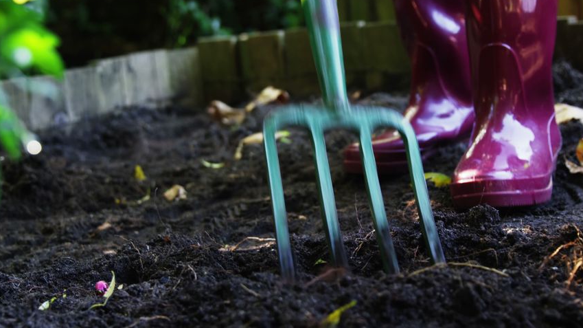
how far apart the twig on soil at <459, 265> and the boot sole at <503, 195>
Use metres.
Around 0.305 metres.
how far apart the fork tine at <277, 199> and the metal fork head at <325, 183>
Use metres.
Around 0.062 metres.
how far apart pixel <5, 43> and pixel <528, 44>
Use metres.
Around 0.970 metres.
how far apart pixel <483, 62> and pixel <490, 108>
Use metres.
Around 0.072 metres.
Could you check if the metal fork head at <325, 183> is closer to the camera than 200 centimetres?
Yes
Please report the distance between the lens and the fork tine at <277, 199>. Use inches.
Roughly 54.7 inches.
